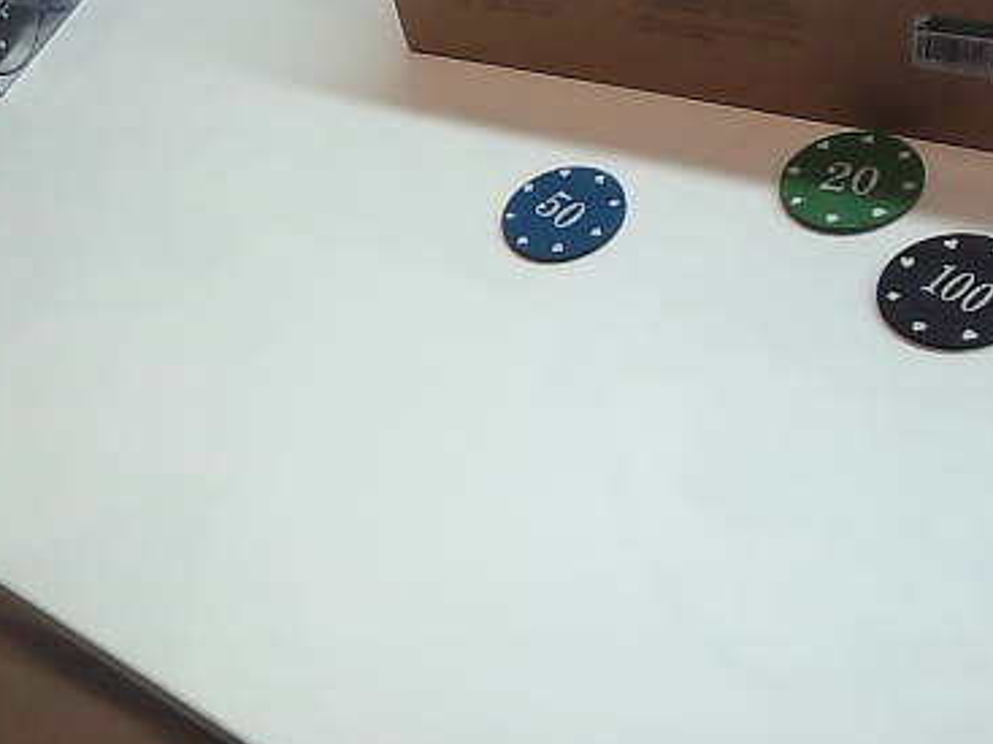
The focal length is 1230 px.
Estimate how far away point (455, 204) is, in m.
0.405
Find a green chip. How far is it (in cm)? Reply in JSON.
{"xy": [859, 179], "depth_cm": 35.7}
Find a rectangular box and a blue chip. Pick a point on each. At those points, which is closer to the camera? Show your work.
Rectangular box: pixel (991, 9), depth ~ 31.6 cm
Blue chip: pixel (569, 212), depth ~ 38.5 cm
Comparison: 31.6 < 38.5
Closer: rectangular box
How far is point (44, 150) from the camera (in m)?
0.494
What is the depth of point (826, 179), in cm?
36.0
